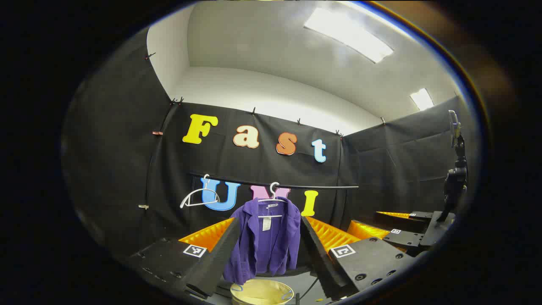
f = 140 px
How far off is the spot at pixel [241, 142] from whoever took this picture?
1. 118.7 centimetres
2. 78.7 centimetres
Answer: 1.
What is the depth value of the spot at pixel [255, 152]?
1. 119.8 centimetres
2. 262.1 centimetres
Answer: 1.
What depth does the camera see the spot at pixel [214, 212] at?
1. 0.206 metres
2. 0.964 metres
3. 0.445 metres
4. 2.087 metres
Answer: 2.
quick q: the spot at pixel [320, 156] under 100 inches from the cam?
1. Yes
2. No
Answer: 1.
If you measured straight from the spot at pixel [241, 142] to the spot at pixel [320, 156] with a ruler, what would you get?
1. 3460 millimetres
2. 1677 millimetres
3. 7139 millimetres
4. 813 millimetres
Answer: 4.
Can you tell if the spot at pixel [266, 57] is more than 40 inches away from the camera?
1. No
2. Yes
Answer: 2.
